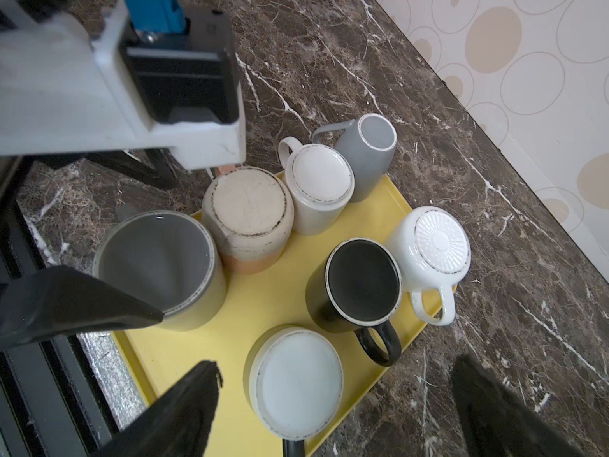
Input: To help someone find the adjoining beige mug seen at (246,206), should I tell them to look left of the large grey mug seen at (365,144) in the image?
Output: yes
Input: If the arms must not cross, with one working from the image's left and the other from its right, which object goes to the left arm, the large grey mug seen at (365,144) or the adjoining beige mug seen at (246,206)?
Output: the adjoining beige mug
